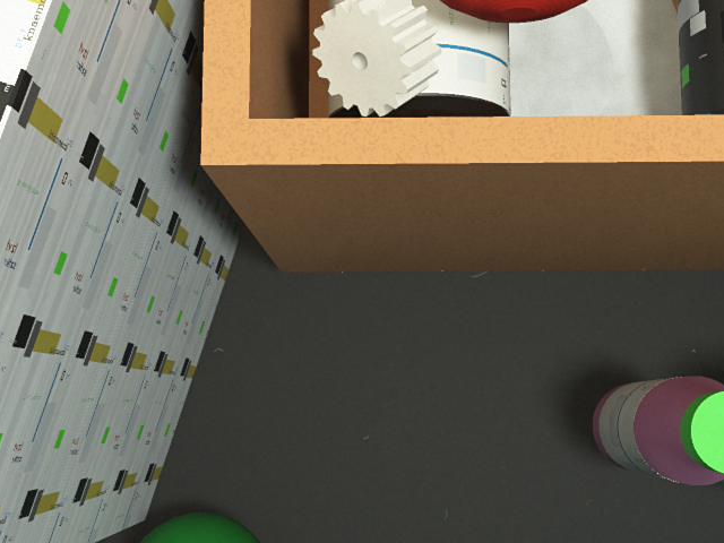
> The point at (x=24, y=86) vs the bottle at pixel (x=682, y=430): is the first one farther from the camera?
no
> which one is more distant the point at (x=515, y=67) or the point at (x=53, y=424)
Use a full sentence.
Between the point at (x=515, y=67) and the point at (x=53, y=424), the greater distance from the camera belongs to the point at (x=515, y=67).
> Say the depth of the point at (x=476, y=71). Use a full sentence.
Along the camera's viewing axis, the point at (x=476, y=71) is 0.365 m out.
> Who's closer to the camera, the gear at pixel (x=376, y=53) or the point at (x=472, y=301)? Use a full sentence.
For the gear at pixel (x=376, y=53) versus the point at (x=472, y=301), closer to the camera is the gear at pixel (x=376, y=53).
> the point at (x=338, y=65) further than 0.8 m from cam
no
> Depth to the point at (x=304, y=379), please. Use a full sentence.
From where the picture was taken, the point at (x=304, y=379) is about 0.494 m away.
